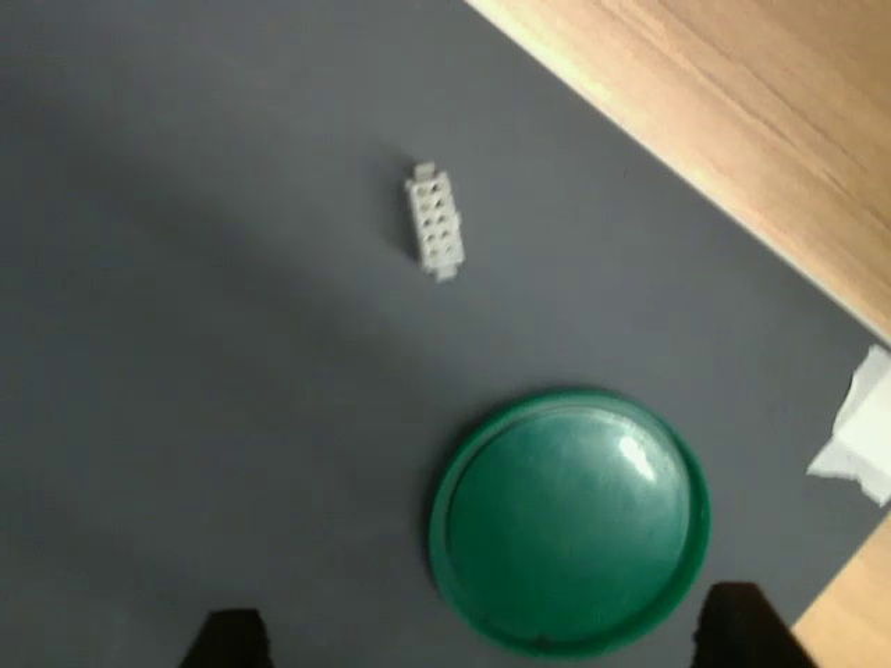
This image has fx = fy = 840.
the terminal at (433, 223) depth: 9 inches.
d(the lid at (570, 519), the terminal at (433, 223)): 4 inches.
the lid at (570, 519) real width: 3 inches.
